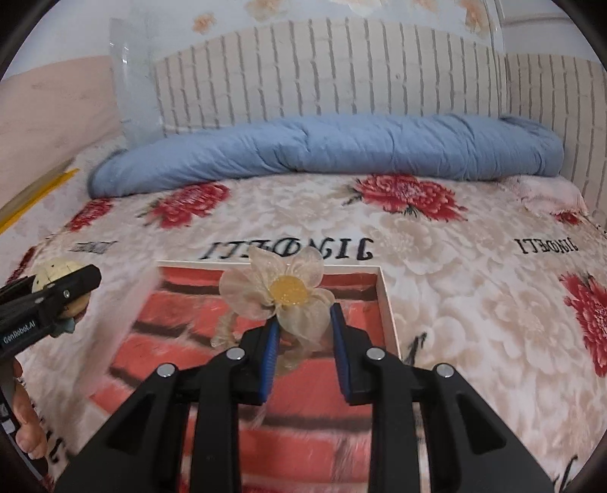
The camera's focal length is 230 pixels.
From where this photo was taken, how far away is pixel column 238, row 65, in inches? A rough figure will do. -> 31 inches
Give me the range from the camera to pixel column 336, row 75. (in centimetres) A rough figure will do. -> 80 centimetres
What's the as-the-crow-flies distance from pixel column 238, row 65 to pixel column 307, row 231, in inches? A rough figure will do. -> 37 inches
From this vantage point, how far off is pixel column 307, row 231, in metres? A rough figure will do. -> 0.40 metres
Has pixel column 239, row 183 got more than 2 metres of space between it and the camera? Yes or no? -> no
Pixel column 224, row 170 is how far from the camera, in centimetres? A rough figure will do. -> 65 centimetres
